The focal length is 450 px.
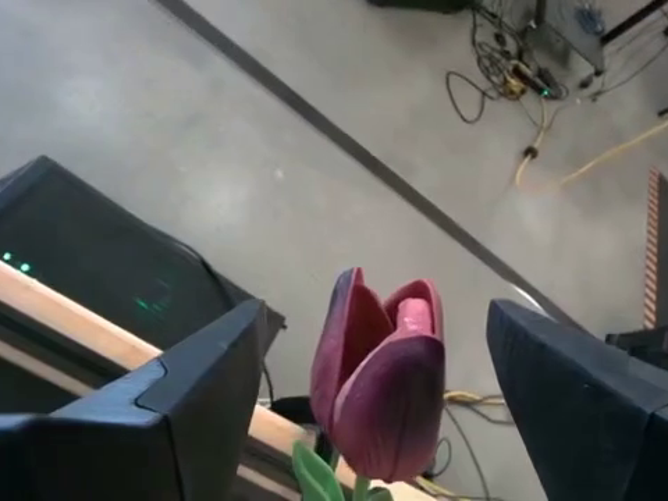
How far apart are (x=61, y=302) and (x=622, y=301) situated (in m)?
2.44

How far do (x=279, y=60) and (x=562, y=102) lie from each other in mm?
1724

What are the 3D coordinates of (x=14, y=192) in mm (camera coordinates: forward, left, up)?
(656, 460, 83)

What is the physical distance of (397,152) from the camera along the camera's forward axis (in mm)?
1732

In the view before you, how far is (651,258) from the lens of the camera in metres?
2.40

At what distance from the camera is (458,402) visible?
5.008 ft

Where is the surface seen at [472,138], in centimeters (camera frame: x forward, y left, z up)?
(197.9, -61.5, 49.7)

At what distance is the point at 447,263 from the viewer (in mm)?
1660

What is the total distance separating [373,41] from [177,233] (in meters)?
1.20

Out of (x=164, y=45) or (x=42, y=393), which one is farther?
(x=164, y=45)

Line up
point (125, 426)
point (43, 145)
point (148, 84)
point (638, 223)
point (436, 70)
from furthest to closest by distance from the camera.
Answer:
point (638, 223) > point (436, 70) > point (148, 84) > point (43, 145) > point (125, 426)

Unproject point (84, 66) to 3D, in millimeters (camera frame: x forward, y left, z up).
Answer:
(1229, 678, 501)

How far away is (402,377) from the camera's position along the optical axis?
0.10 m

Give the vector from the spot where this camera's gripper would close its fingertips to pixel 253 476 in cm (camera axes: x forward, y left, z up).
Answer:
(23.4, 7.4, -15.4)

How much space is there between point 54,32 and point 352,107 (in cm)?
94.8

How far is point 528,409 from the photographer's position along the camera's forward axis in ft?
0.28

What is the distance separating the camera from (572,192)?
223.2cm

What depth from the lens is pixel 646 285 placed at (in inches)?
90.00

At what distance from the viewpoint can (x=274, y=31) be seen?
1612 millimetres

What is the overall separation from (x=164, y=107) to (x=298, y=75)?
20.15 inches

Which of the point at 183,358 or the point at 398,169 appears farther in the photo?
the point at 398,169

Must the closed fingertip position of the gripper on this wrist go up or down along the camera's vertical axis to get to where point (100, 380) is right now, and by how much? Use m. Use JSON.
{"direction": "down", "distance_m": 0.072}

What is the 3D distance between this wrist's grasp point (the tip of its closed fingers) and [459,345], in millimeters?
1556

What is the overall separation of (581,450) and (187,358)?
65mm

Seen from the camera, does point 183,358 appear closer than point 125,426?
No

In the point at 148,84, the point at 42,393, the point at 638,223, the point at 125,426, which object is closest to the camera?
the point at 125,426

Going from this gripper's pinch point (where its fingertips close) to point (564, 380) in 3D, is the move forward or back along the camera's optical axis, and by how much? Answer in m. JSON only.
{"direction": "back", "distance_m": 0.034}
